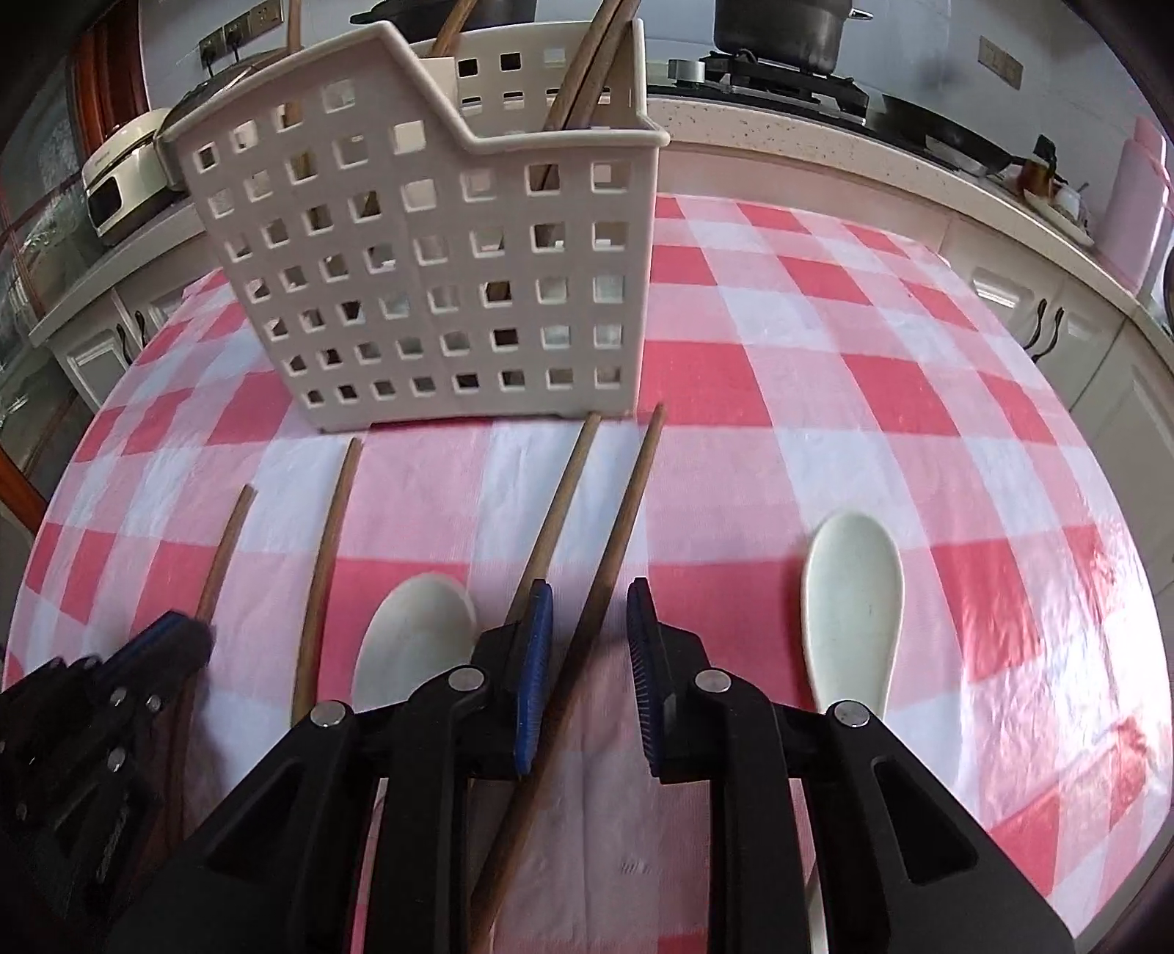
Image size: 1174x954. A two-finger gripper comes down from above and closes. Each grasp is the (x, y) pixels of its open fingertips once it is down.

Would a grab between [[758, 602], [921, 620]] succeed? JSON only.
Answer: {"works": true}

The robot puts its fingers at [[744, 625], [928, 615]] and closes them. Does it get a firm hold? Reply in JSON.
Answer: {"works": true}

